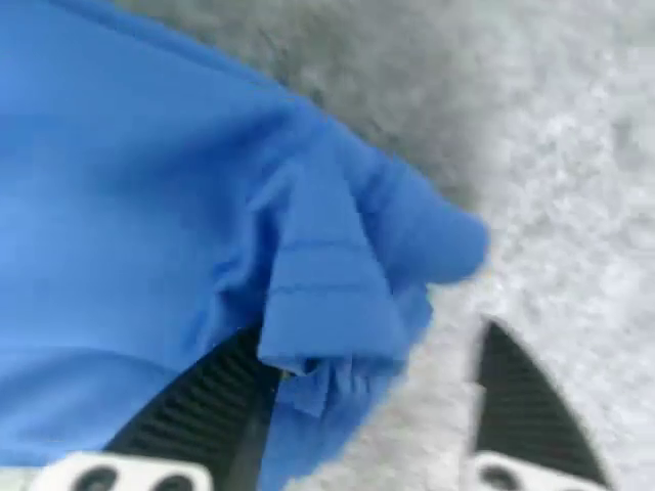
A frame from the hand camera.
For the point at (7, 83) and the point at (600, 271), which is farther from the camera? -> point at (600, 271)
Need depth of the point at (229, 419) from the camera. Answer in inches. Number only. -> 3.5
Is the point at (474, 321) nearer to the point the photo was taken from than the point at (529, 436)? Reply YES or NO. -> NO.
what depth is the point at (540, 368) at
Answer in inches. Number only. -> 4.1
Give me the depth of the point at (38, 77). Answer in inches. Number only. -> 3.5
